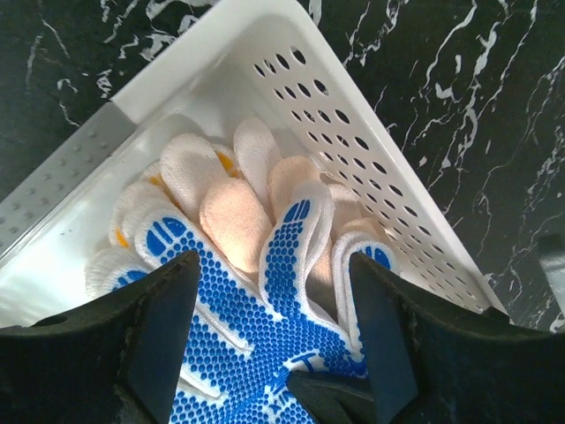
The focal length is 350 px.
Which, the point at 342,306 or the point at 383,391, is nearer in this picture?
the point at 383,391

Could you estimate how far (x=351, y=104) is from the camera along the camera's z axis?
0.430ft

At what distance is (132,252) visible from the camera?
0.544 ft

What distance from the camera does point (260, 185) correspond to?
19.3 centimetres

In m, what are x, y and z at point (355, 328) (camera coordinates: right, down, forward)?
(0.045, 0.064, 0.196)

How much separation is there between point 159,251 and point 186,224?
18mm

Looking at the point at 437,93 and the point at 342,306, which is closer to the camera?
the point at 342,306

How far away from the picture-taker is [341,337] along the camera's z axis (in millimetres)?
196

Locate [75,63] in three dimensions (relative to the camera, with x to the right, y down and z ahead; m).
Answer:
(-0.097, -0.074, 0.166)

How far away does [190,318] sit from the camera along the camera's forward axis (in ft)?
0.424

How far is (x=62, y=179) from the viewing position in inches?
4.13

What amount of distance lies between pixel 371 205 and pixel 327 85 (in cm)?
9.6

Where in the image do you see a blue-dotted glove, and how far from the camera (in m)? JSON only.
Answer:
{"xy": [221, 327], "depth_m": 0.177}

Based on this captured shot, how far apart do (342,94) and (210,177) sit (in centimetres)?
8.4

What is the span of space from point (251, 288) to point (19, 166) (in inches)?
5.24

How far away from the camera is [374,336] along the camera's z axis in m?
0.109

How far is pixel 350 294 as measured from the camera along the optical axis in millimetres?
199

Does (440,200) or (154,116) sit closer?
(154,116)
